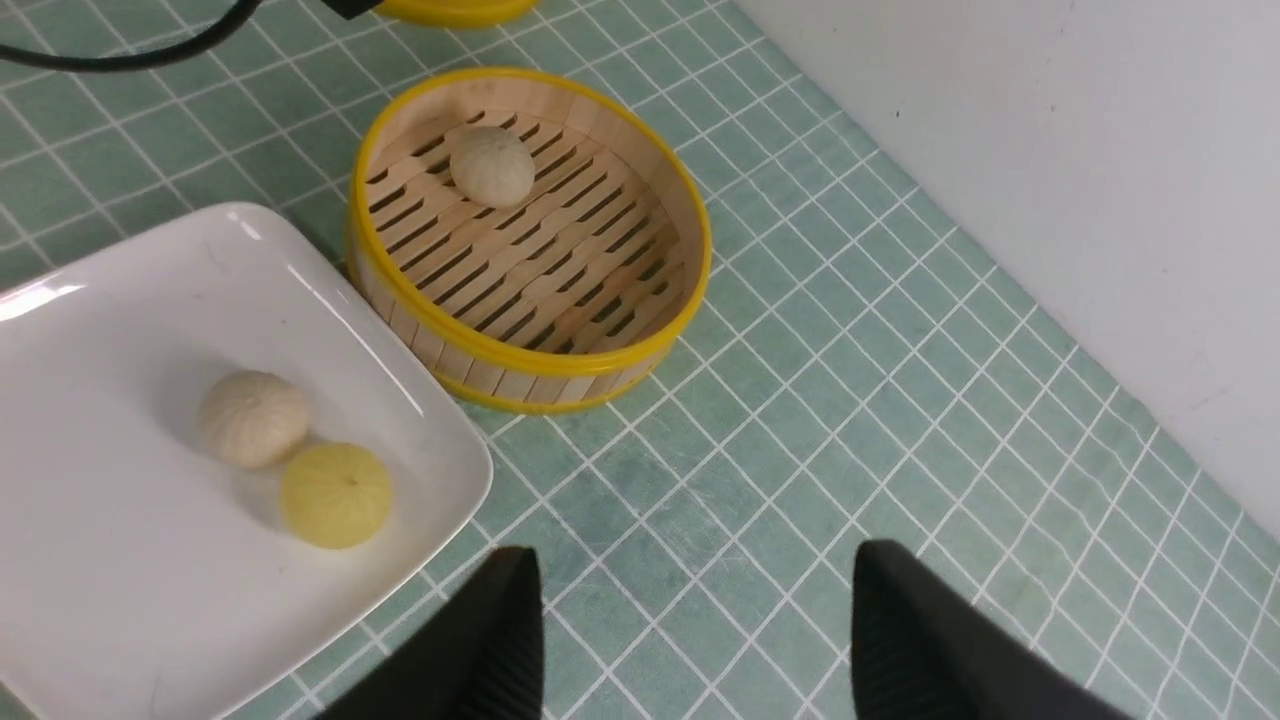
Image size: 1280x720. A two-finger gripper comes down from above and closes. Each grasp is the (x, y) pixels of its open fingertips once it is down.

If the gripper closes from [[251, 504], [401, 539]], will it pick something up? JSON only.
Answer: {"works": true}

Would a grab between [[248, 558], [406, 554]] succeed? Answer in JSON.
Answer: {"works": false, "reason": "slips"}

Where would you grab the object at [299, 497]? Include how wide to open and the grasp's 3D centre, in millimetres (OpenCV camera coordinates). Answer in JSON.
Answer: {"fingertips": [[257, 492], [406, 515]], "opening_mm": 74, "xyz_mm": [-170, 67, 475]}

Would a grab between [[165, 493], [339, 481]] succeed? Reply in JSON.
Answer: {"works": false, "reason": "slips"}

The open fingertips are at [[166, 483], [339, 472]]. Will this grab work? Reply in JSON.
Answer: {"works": false, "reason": "slips"}

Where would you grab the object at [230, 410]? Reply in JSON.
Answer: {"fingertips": [[159, 421], [344, 430]]}

